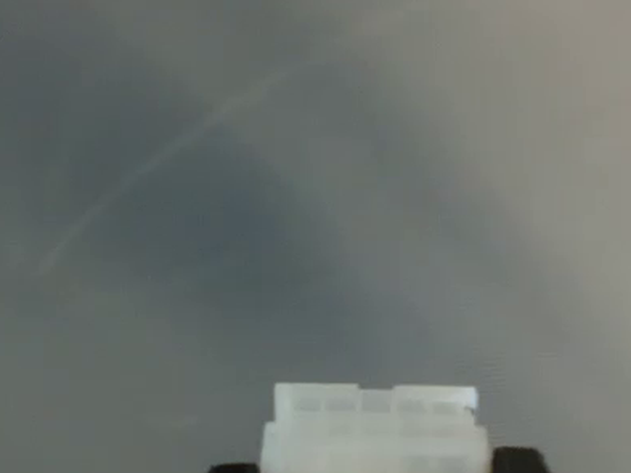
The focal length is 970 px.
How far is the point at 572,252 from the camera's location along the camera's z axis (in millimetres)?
142

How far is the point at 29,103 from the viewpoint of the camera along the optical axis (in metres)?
0.130

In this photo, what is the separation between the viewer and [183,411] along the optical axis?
0.152m

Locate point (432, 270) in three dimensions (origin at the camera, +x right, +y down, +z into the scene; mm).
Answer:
(17, 5, 143)

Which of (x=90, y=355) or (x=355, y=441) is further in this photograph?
(x=90, y=355)

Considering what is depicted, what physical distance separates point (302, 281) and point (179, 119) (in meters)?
0.030

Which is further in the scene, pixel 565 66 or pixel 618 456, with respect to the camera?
pixel 618 456

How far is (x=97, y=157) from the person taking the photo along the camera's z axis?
0.133 metres

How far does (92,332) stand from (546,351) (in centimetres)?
6.9

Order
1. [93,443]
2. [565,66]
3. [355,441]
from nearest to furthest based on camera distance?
[355,441], [565,66], [93,443]

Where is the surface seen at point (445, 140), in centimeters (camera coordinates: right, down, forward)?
(1.8, -1.3, 13.3)

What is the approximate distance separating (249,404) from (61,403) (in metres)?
0.029

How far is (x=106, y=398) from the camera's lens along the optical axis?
151mm

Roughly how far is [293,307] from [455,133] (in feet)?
0.115

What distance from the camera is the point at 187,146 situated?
133mm

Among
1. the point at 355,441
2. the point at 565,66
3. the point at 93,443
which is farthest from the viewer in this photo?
the point at 93,443

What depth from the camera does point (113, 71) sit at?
0.420 feet

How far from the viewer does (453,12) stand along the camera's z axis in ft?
0.411

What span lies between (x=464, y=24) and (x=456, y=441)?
0.176ft

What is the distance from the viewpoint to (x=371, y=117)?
132mm

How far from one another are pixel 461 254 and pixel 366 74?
31 millimetres

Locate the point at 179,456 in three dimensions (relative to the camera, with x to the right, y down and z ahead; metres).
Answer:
(-0.022, 0.035, 0.156)
